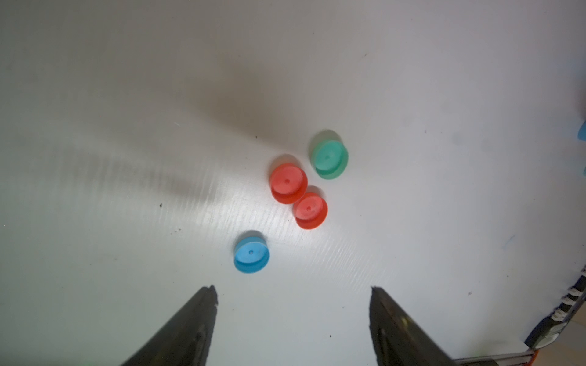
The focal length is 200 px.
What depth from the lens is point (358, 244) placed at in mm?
190

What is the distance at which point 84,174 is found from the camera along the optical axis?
0.109 m

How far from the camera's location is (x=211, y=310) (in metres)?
0.092

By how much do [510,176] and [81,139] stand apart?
0.370 m

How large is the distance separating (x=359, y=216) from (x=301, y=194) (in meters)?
0.064

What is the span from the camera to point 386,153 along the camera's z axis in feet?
0.538

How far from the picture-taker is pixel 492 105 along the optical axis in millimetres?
181

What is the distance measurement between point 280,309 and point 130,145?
0.552 feet

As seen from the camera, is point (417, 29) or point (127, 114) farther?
point (417, 29)

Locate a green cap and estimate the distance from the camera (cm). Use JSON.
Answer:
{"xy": [329, 158], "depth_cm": 14.8}

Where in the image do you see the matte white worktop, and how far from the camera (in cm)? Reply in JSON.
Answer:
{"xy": [126, 95], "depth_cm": 10.3}

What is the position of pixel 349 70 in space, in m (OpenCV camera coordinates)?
(0.038, -0.068, 0.132)

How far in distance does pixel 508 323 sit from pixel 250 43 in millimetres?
602

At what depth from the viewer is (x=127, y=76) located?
0.330 ft

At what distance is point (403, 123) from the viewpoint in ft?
0.521

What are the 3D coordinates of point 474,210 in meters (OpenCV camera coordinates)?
(0.204, 0.029, 0.228)

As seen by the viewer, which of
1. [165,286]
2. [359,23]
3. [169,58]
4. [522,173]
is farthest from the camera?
[522,173]

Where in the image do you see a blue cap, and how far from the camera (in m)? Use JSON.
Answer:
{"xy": [251, 255], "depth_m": 0.156}

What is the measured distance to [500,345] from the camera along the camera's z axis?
0.413 meters

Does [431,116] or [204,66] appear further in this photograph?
[431,116]
